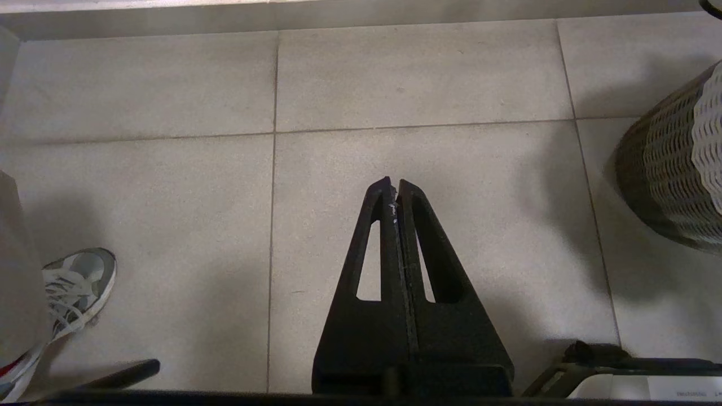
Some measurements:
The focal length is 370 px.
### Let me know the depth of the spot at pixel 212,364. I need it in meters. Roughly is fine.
The camera is 0.64 meters from the spot at pixel 212,364.

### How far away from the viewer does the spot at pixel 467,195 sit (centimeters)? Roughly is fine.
The depth is 69 centimeters.

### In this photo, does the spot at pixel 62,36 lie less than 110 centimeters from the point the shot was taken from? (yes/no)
Yes.

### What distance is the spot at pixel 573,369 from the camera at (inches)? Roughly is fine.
Estimated at 16 inches.

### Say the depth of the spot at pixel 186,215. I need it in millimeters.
697 millimeters, roughly.

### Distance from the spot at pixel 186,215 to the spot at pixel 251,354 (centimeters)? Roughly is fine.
My estimate is 28 centimeters.

